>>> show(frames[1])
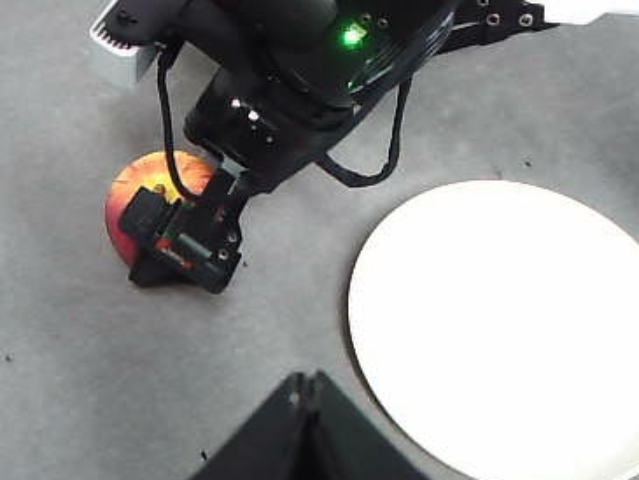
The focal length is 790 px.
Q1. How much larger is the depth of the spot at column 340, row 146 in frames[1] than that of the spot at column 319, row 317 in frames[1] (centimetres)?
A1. Around 7.6 cm.

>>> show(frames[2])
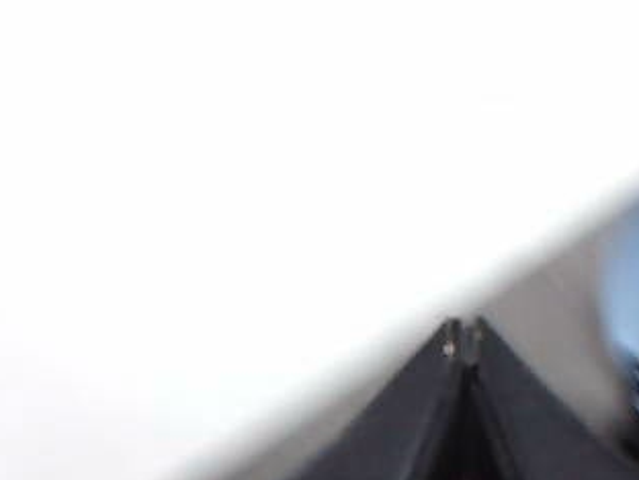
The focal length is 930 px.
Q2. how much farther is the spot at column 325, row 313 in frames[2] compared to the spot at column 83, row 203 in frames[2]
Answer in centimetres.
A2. Around 13.4 cm.

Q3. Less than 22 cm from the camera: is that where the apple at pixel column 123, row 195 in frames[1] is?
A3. No.

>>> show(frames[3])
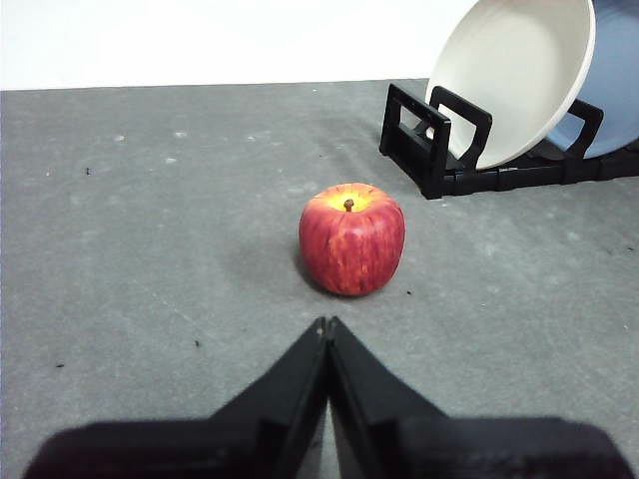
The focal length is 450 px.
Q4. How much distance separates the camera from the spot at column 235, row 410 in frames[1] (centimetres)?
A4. Around 44.4 cm.

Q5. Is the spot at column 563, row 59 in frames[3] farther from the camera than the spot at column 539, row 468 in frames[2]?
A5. Yes.

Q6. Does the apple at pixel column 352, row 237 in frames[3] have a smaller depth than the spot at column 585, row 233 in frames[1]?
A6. Yes.

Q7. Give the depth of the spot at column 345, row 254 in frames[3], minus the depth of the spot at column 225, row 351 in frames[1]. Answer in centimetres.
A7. -18.3 cm.

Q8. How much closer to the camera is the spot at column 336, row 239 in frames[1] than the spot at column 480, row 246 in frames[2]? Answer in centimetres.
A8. 48.6 cm.

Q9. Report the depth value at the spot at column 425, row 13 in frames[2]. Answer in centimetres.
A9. Around 89.3 cm.

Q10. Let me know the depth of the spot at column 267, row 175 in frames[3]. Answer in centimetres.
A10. Around 46.2 cm.

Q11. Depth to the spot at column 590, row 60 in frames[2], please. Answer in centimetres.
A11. Around 100.4 cm.

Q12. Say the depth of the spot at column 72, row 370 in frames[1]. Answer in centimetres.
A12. Around 44.7 cm.

